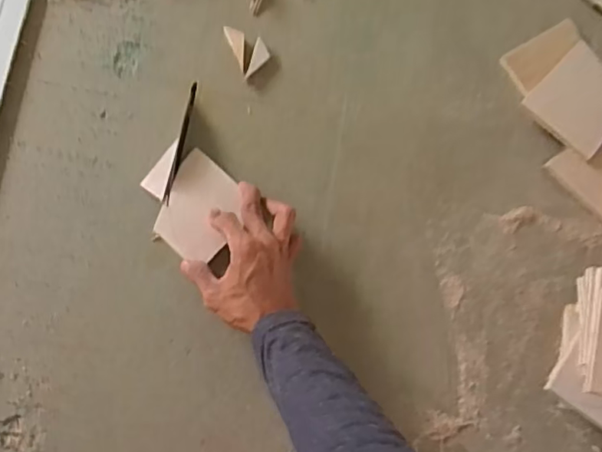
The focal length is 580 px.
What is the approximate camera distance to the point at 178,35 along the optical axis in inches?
26.99

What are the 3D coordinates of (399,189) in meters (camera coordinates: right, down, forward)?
(0.108, -0.037, 0.689)

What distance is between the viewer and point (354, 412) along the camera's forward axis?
0.443m

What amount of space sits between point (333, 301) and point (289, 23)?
0.327 meters

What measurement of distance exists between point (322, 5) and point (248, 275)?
36.2 cm

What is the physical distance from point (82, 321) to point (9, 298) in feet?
0.260

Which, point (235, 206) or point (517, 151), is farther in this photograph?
point (517, 151)

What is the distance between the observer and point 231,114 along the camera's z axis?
672mm

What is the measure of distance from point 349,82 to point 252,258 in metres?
0.275

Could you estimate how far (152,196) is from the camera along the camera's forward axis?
2.028 feet

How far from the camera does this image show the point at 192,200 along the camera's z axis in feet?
2.043

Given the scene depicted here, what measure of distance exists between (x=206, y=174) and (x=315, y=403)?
0.952ft

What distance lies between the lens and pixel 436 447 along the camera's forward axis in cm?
59.6

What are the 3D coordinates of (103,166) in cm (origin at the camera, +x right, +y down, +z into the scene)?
(-21.9, -6.3, 62.5)

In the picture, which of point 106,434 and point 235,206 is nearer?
point 106,434

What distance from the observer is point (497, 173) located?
2.346 feet

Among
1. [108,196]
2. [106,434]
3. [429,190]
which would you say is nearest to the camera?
[106,434]

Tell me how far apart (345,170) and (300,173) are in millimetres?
52

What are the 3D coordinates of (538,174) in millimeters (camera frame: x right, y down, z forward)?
(268, -53, 722)

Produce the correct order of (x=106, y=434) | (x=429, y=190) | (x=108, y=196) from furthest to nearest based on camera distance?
(x=429, y=190), (x=108, y=196), (x=106, y=434)

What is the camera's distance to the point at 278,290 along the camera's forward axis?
559 millimetres

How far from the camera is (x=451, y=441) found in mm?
601
